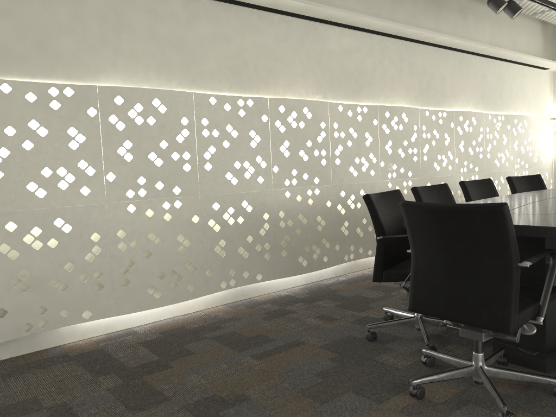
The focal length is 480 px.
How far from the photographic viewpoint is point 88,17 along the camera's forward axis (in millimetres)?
2670

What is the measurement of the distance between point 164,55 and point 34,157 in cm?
100

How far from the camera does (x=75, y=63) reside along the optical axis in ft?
8.64

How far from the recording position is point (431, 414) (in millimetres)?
1720

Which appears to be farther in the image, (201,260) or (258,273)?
(258,273)

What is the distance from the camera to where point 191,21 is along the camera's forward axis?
10.1 feet

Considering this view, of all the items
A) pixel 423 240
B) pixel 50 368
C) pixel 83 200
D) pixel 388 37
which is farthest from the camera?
pixel 388 37

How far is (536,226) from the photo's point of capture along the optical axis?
1.70m

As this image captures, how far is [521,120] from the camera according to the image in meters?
5.76

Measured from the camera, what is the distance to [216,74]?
3.20m

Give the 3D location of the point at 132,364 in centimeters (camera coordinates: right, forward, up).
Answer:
(-70, 232, -75)

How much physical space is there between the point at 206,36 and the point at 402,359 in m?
2.29

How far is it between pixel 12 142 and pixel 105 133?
0.47 metres

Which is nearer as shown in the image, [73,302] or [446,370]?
[446,370]

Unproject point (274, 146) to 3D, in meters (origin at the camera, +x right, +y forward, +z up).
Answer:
(-0.03, 3.44, 0.44)

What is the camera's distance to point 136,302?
111 inches

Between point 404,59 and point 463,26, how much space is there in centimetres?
112

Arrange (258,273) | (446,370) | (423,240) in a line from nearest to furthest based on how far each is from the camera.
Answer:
(423,240), (446,370), (258,273)

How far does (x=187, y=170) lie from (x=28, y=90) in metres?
1.00

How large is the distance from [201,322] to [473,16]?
4369 millimetres

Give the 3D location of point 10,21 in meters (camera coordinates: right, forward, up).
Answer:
(-1.35, 2.43, 0.94)

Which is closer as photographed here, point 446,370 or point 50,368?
point 446,370

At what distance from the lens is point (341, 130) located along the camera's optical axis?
152 inches
